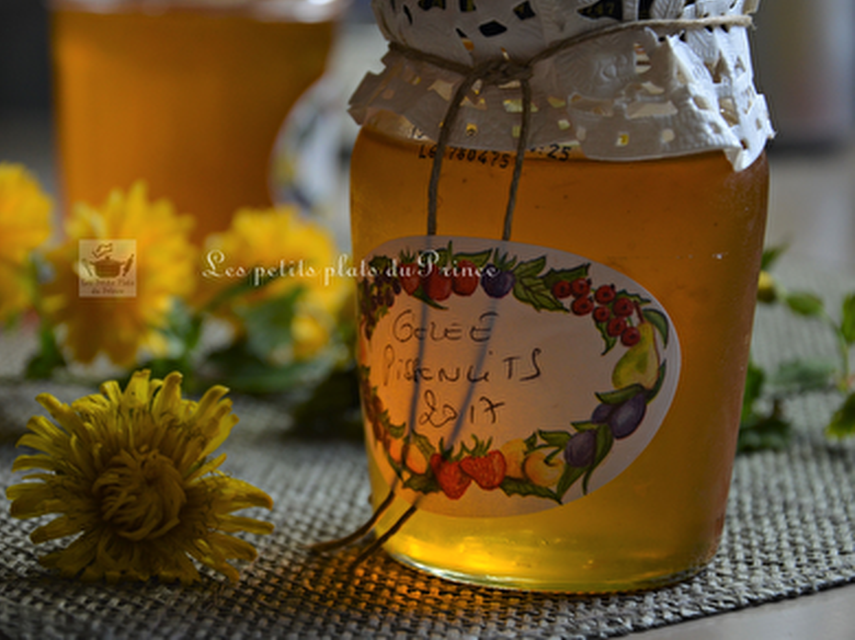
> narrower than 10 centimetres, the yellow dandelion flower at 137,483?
yes
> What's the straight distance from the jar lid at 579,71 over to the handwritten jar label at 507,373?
~5.2 centimetres
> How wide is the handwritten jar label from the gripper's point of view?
~5.3 centimetres
